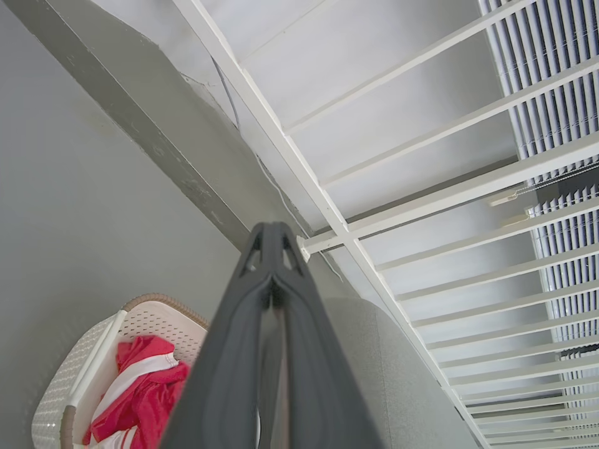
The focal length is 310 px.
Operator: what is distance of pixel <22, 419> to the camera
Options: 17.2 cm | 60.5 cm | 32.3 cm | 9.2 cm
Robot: 32.3 cm
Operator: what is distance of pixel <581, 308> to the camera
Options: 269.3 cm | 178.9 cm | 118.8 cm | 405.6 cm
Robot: 118.8 cm
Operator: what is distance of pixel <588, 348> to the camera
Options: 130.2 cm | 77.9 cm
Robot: 130.2 cm
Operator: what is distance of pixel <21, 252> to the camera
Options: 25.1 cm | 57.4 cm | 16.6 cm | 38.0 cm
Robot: 38.0 cm
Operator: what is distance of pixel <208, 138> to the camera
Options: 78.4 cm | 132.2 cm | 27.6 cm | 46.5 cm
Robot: 78.4 cm
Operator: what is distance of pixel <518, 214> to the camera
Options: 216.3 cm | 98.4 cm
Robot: 98.4 cm
